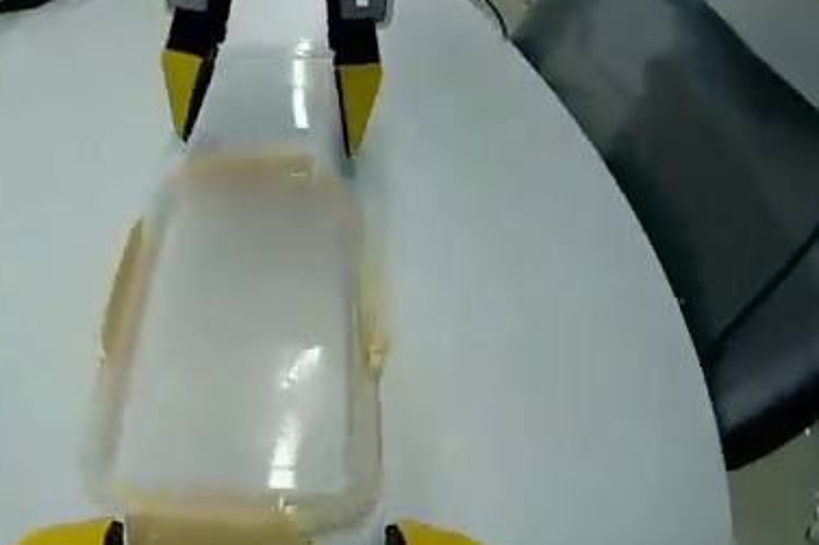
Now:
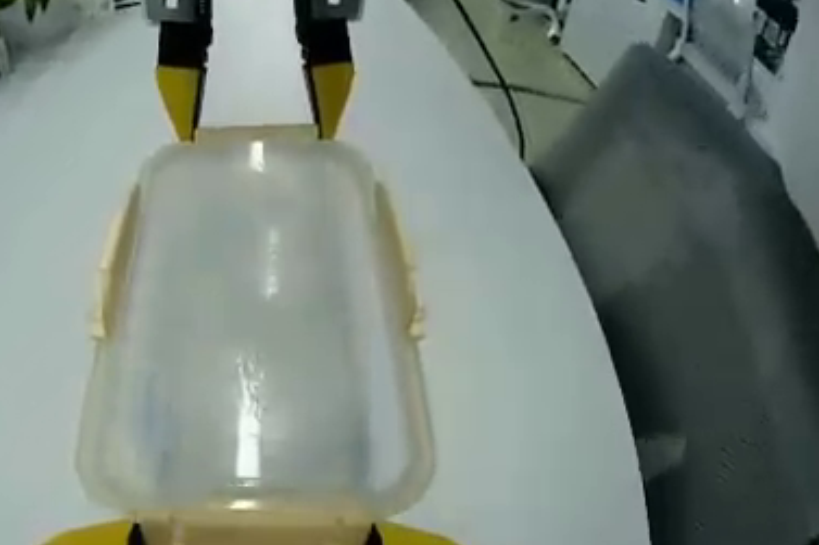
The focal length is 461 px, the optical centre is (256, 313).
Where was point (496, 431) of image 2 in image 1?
[480, 147]
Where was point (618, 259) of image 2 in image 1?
[592, 98]
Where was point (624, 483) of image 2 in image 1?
[618, 213]
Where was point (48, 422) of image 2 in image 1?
[95, 134]
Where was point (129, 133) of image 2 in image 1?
hidden
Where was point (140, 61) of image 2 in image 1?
out of view
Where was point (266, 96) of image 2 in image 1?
out of view
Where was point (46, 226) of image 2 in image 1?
[111, 50]
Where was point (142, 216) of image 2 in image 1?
moved
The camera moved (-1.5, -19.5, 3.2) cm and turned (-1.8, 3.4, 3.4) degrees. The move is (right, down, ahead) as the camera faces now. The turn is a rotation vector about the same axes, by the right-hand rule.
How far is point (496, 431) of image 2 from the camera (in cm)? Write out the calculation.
In image 1: (480, 147)
Lens distortion: too large to triangulate
Estimated depth ≈ 23.7 cm
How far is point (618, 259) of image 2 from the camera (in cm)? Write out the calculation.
In image 1: (592, 98)
Lens distortion: too large to triangulate
Estimated depth ≈ 30.7 cm
